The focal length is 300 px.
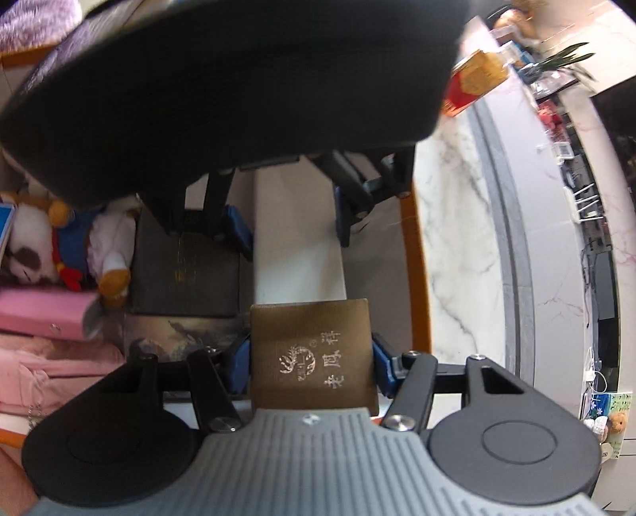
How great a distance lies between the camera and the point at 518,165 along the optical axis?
1.336 metres

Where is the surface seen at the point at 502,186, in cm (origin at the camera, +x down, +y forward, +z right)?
(-43.1, 131.6, 100.9)

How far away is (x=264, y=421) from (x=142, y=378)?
0.131ft

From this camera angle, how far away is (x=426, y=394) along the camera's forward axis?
69 mm

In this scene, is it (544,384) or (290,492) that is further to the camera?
(544,384)

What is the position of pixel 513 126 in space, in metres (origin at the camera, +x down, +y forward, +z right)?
(-0.849, 1.342, 1.205)

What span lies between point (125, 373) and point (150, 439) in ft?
0.108

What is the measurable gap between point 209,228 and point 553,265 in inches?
63.39

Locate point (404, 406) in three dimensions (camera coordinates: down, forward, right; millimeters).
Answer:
(33, 64, 22)

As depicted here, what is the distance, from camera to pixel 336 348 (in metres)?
0.116

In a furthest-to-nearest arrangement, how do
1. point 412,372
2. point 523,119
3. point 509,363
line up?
point 523,119
point 509,363
point 412,372

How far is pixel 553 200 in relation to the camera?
115.0 cm

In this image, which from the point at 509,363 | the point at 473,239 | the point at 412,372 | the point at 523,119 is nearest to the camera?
the point at 412,372

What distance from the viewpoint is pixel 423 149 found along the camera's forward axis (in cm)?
39.8

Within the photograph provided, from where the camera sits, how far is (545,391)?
108.2 centimetres

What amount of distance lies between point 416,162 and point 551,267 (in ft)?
4.369

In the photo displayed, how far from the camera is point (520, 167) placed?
1.327 meters

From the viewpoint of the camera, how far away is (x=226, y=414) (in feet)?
0.198

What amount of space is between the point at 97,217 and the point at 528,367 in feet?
5.501

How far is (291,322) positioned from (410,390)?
0.061 meters

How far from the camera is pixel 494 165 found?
4.340 ft

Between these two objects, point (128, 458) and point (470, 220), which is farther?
point (470, 220)
